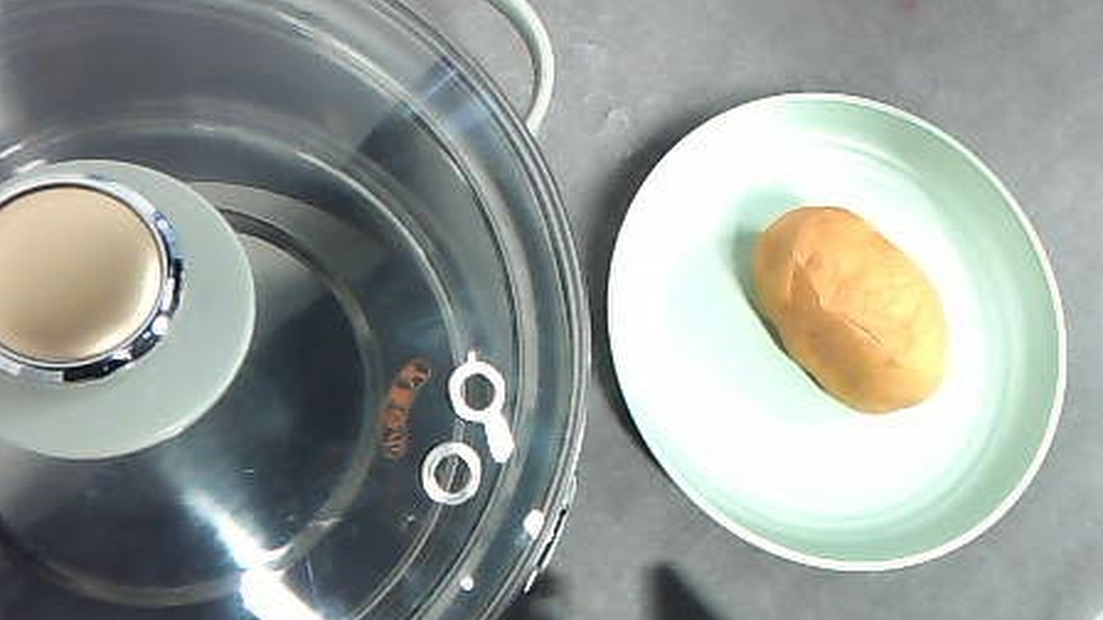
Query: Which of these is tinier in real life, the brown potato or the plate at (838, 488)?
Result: The brown potato.
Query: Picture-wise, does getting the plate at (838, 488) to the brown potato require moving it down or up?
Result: Up.
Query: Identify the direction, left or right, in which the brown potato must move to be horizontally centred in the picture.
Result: Left.
